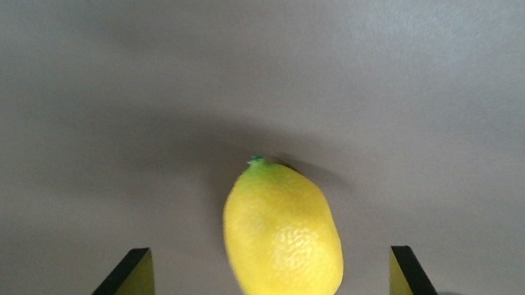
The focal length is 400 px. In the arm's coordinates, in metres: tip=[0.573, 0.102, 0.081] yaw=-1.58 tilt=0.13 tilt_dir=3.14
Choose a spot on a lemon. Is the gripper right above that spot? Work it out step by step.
Lemon: at (284, 241)
Spot straight below the gripper: (277, 198)
Gap right in the image: about 0.004 m
Gap up in the image: about -0.018 m
Image right, in the arm's axes = (cos(yaw), sin(yaw)) = (cos(-1.58), sin(-1.58)) = (-0.009, -1.000)
Image up, in the arm's axes = (-sin(yaw), cos(yaw)) = (1.000, -0.009)
Move = gap right * image right + gap up * image up = 0.004 * (-0.009, -1.000) + (-0.018) * (1.000, -0.009) = (-0.018, -0.004) m
New position = tip + move = (0.573, 0.102) + (-0.018, -0.004) = (0.555, 0.098) m
Length of the move = sqrt((-0.018)^2 + (-0.004)^2) = 0.018 m
Lined up (within 0.02 m)? 0.018 < 0.02, so yes
